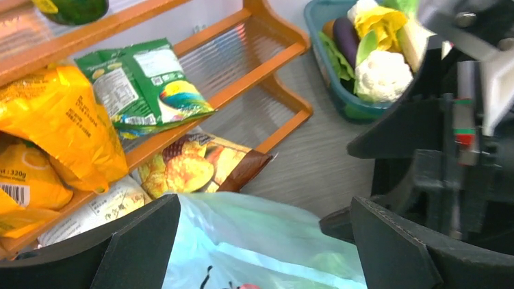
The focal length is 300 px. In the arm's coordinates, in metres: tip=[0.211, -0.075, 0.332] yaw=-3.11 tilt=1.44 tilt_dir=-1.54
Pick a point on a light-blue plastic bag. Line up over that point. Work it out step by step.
Light-blue plastic bag: at (262, 274)
Where the gripper would land: (252, 284)
Offset right in the image: about 0.010 m
Offset up in the image: about 0.009 m
Image right, in the arm's axes = (cos(yaw), sin(yaw)) = (cos(-3.11), sin(-3.11)) = (-1.000, -0.032)
Image up, in the arm's axes = (-sin(yaw), cos(yaw)) = (0.032, -1.000)
Move = offset right * image right + offset up * image up = 0.010 * (-1.000, -0.032) + 0.009 * (0.032, -1.000) = (-0.010, -0.009) m
Goal = tip + move = (0.211, -0.075) + (-0.010, -0.009) = (0.201, -0.084) m
Distance to move = sqrt((-0.010)^2 + (-0.009)^2) = 0.013 m
Lined up to begin with (within 0.02 m)? 0.013 < 0.02, so yes
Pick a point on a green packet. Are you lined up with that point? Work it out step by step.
Green packet: at (147, 95)
Where the gripper would land: (252, 284)
Offset right in the image: about -0.140 m
Offset up in the image: about 0.209 m
Image right, in the arm's axes = (cos(yaw), sin(yaw)) = (cos(-3.11), sin(-3.11)) = (-1.000, -0.032)
Image up, in the arm's axes = (-sin(yaw), cos(yaw)) = (0.032, -1.000)
Move = offset right * image right + offset up * image up = -0.140 * (-1.000, -0.032) + 0.209 * (0.032, -1.000) = (0.147, -0.205) m
Goal = tip + move = (0.211, -0.075) + (0.147, -0.205) = (0.358, -0.280) m
Distance to move = sqrt(0.147^2 + (-0.205)^2) = 0.252 m
Lined up (within 0.02 m)? 0.252 >= 0.02, so no
